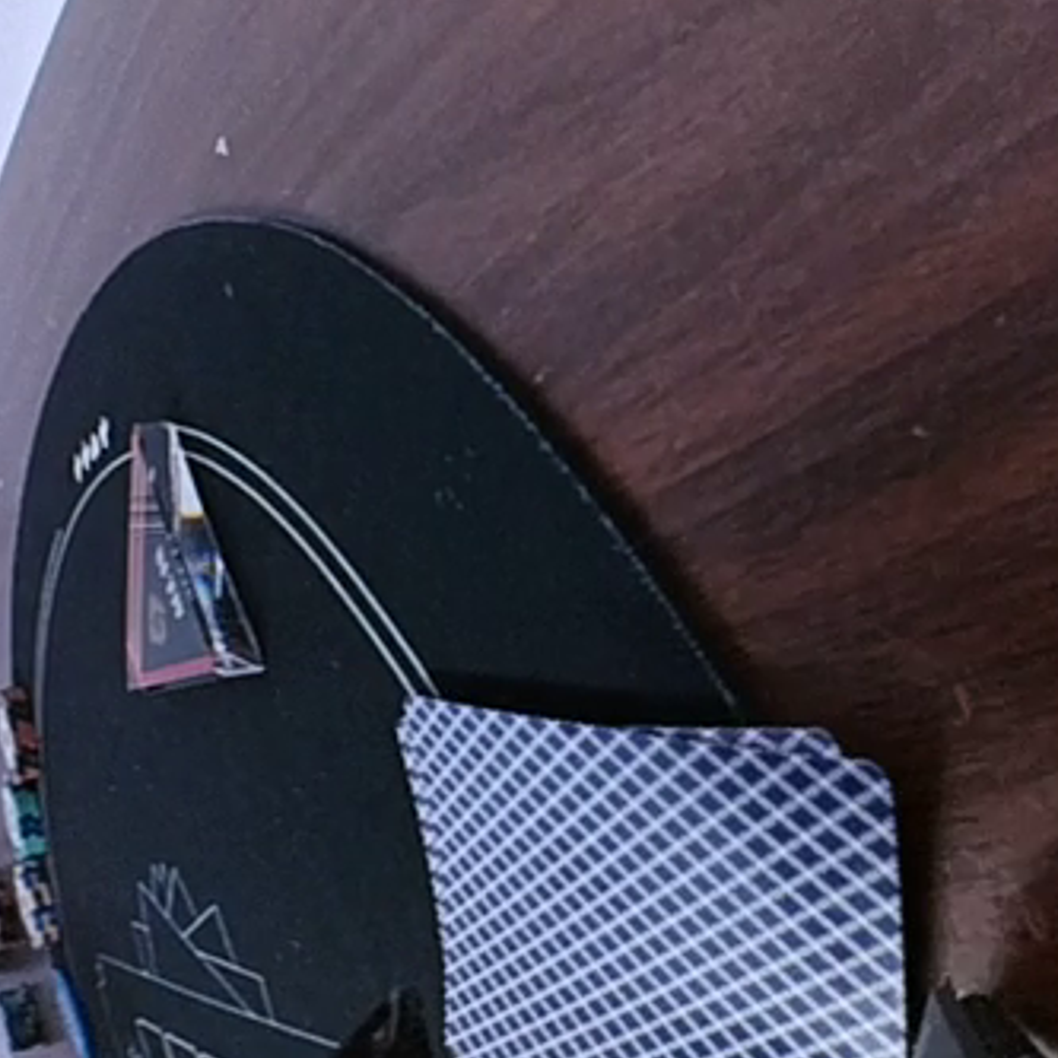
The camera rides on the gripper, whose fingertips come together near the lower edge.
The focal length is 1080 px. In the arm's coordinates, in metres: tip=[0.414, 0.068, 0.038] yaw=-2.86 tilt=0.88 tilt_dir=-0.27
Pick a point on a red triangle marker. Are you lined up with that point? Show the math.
Red triangle marker: at (179, 567)
Going straight down, the gripper lands at: (824, 981)
Offset right in the image ≈ -0.158 m
Offset up in the image ≈ 0.038 m
Image right, in the arm's axes = (cos(yaw), sin(yaw)) = (cos(-2.86), sin(-2.86)) = (-0.961, -0.278)
Image up, in the arm's axes = (-sin(yaw), cos(yaw)) = (0.278, -0.961)
Move = offset right × image right + offset up × image up = -0.158 × (-0.961, -0.278) + 0.038 × (0.278, -0.961) = (0.162, 0.007) m
Target = tip + move = (0.414, 0.068) + (0.162, 0.007) = (0.576, 0.075) m
Distance to move = √(0.162² + 0.007²) = 0.162 m
Lined up (within 0.02 m)? 0.162 ≥ 0.02, so no
